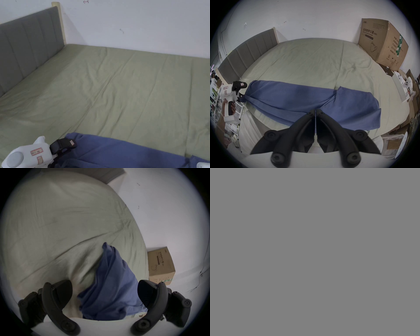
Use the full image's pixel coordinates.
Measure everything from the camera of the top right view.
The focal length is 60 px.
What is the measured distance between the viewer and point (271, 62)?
44.2 centimetres

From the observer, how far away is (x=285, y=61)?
0.415 m

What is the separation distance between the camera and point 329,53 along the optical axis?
451 millimetres

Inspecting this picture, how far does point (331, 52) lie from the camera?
0.465 meters

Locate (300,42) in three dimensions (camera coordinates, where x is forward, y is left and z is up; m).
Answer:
(0.711, 0.193, 0.553)

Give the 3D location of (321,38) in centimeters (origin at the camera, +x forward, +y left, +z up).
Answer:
(82.1, -10.2, 71.6)

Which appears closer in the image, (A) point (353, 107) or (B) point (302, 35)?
(A) point (353, 107)

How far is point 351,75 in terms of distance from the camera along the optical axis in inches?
11.70

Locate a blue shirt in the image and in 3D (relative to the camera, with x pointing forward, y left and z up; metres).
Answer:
[300,97], at (0.231, 0.054, -0.052)

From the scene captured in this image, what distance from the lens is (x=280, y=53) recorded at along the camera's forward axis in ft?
1.729

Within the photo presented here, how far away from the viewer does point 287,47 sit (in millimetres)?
627

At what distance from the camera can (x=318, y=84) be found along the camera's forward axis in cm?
27.2

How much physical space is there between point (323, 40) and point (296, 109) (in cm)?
89.6

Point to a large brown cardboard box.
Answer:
(383, 43)

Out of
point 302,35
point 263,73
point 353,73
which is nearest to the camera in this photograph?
point 353,73

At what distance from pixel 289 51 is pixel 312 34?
0.640 m

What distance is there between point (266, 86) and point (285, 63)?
0.210 m

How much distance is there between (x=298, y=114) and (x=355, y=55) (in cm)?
60.1

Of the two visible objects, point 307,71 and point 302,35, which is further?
point 302,35
